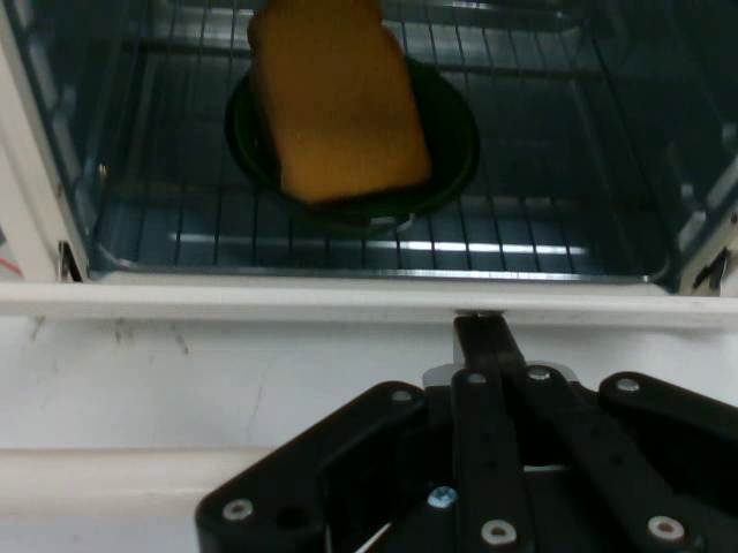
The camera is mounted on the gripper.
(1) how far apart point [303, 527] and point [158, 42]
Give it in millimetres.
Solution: 518
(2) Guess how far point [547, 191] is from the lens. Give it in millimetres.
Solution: 543
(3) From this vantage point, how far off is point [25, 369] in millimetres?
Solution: 433
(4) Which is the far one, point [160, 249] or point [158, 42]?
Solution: point [158, 42]
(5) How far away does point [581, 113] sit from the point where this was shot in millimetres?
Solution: 589
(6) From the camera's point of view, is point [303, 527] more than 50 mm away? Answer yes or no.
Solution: Yes
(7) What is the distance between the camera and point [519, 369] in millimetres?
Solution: 153
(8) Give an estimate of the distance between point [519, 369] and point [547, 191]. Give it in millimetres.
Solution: 413
